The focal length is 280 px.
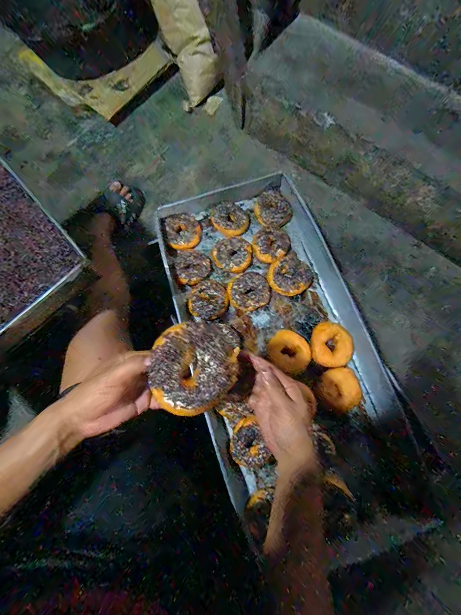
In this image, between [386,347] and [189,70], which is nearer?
[386,347]

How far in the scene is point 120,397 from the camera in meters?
0.33

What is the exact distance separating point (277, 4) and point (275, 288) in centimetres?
100.3

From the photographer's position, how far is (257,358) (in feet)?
1.27

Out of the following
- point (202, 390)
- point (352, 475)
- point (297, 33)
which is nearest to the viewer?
point (202, 390)

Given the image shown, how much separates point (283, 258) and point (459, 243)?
46.3 cm

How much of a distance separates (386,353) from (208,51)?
1.14 m

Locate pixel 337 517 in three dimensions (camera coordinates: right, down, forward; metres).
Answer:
(0.207, 0.406, 0.549)

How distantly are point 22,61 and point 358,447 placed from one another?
1.47 m

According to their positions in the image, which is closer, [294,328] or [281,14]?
[294,328]

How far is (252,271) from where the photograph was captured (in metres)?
0.72

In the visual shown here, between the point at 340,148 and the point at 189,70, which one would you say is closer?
the point at 340,148

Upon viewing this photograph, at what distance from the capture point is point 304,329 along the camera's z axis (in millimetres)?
687

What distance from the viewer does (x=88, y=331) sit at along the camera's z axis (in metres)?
0.49

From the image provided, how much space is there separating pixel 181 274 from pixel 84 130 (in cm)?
73.8

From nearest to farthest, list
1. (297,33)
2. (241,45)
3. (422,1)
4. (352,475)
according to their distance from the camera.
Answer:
1. (352,475)
2. (422,1)
3. (297,33)
4. (241,45)

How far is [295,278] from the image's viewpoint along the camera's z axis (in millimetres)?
690

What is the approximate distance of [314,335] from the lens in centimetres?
66.5

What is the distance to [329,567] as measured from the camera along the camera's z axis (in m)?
0.48

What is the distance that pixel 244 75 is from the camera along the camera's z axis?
34.34 inches

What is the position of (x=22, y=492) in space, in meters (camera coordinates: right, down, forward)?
(-0.218, 0.193, 0.298)

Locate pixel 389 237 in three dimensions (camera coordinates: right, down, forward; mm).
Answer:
(482, -211, 861)

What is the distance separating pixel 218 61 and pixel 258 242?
74.6 centimetres
